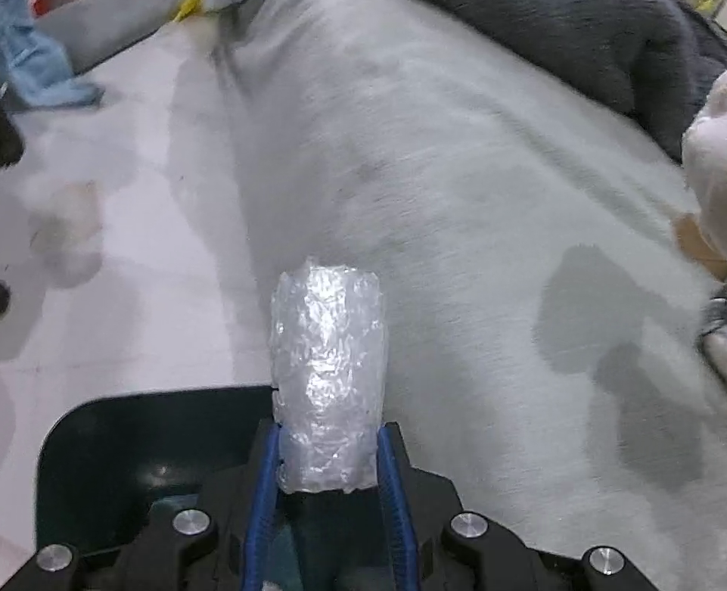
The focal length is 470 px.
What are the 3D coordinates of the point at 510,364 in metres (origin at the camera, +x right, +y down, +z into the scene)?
(0.067, 0.030, 0.202)

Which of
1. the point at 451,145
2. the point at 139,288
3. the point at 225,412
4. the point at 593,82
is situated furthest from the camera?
the point at 139,288

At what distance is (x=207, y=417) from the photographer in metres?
0.312

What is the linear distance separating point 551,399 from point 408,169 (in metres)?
0.157

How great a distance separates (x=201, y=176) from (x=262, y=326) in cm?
32.4

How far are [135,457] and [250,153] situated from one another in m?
0.408

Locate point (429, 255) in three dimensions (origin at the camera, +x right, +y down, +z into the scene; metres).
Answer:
(0.035, -0.021, 0.247)

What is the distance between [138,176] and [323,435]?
2.561 feet

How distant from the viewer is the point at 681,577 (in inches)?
5.23

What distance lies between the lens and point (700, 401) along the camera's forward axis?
18.2 centimetres

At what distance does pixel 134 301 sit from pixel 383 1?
50.3 centimetres

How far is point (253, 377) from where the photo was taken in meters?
0.597

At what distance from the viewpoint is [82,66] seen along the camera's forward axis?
866 millimetres

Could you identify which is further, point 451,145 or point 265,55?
point 265,55

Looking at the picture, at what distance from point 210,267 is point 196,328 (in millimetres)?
107

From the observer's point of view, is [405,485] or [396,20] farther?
[396,20]

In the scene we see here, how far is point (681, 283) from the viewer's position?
232 millimetres

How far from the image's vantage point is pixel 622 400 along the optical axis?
0.180 meters

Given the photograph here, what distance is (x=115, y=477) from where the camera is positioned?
0.344 m

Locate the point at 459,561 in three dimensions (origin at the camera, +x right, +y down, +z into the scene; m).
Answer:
(0.017, 0.045, 0.069)

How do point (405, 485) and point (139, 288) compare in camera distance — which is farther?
point (139, 288)

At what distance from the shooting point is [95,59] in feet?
2.923

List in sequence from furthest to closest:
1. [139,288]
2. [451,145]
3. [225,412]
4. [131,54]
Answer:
[131,54] → [139,288] → [225,412] → [451,145]
